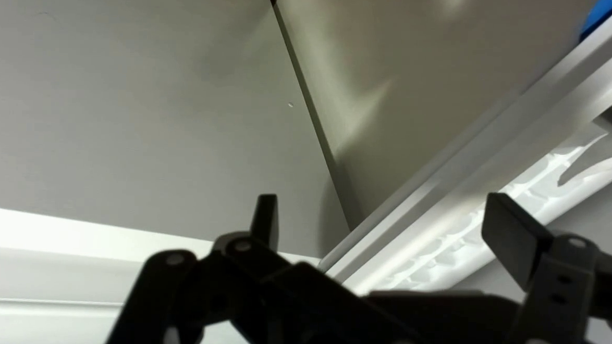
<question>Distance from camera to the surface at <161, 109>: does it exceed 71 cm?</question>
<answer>Nope.</answer>
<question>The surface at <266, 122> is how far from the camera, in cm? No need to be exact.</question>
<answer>Approximately 72 cm.</answer>
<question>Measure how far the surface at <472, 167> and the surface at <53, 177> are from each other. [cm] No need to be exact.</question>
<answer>Around 40 cm, point to point.</answer>
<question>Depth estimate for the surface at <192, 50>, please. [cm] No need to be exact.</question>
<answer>Estimated at 73 cm.</answer>
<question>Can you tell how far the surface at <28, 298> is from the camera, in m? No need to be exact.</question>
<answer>That's 0.39 m.</answer>
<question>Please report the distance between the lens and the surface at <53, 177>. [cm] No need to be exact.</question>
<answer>Maybe 40 cm.</answer>
